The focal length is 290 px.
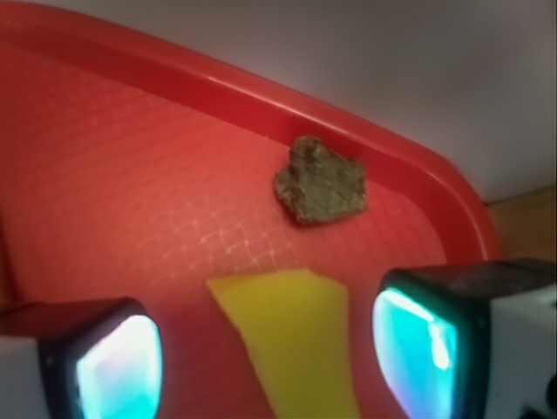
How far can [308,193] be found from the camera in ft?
0.38

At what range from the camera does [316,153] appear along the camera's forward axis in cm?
11.5

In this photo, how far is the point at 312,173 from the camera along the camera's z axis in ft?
0.38

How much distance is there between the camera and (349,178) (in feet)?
0.39
